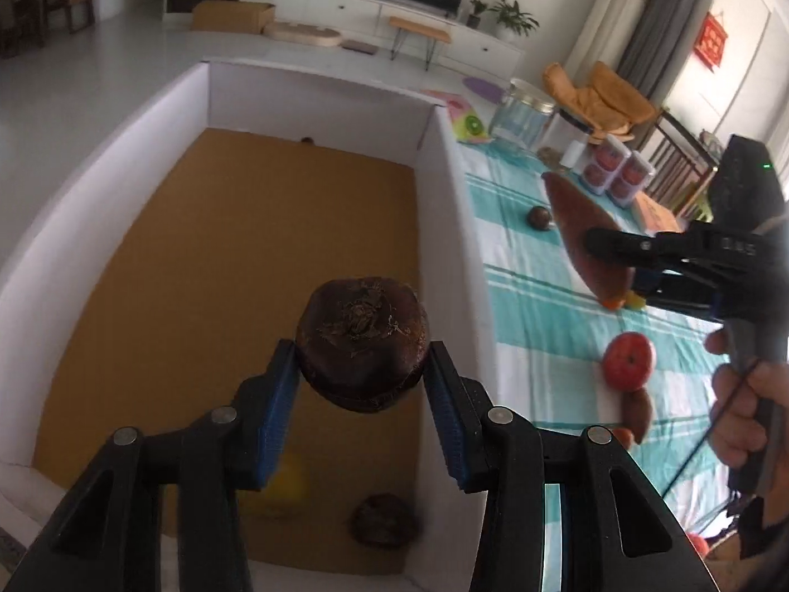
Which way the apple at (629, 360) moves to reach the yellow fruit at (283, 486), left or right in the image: left.
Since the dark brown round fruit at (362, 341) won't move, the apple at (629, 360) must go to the left in the image to meet it.
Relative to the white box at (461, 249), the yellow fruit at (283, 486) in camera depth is closer.
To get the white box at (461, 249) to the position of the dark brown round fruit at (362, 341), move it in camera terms 6.9 cm to the left, 3.3 cm down and 12.1 cm back.
